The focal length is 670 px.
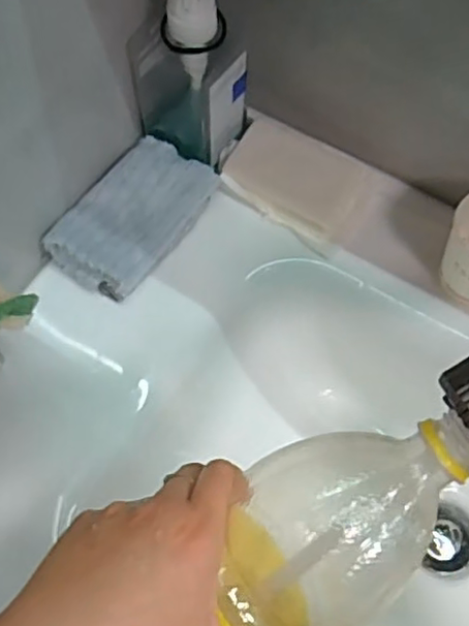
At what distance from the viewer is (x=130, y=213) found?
1.792ft

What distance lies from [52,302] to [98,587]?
0.30 meters

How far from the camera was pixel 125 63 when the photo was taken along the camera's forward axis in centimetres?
51.2

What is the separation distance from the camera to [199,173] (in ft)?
1.84

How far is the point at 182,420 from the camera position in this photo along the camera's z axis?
54.7 cm

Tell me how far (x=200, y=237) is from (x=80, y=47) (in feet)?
0.59

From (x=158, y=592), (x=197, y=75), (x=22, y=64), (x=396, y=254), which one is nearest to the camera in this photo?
(x=158, y=592)

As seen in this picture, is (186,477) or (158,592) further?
(186,477)

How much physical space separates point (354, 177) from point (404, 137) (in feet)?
0.22

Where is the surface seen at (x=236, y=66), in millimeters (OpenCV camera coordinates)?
(1, -189, 511)

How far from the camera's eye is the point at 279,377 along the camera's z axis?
61.2cm

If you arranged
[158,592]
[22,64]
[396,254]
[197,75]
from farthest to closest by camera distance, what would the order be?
[396,254], [197,75], [22,64], [158,592]

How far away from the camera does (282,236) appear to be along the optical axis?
57.7 cm

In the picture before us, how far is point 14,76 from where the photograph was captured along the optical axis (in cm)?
41.8

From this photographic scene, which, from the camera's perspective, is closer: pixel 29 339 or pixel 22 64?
pixel 22 64

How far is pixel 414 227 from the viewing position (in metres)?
0.57

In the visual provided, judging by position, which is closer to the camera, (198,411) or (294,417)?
(198,411)

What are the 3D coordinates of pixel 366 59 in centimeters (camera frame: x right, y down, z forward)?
(11.8, -22.8, 59.9)

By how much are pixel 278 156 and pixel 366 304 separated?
0.482 feet

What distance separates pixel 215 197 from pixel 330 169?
0.10 m

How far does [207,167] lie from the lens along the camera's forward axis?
564 mm

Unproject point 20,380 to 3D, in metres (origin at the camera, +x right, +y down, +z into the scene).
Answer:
(-0.163, 0.051, 0.512)

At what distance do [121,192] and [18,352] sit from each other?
0.15 m
